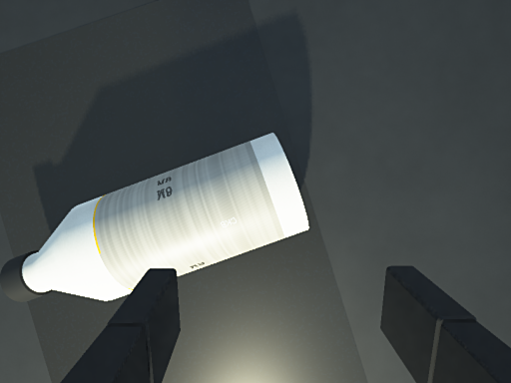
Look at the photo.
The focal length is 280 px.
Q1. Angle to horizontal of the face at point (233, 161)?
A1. About 42 degrees

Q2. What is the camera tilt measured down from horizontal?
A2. About 88 degrees

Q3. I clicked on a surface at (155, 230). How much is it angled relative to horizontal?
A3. About 0 degrees

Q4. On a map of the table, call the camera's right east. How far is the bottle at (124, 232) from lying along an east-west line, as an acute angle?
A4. About 20 degrees

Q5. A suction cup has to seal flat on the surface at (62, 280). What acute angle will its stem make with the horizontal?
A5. About 56 degrees

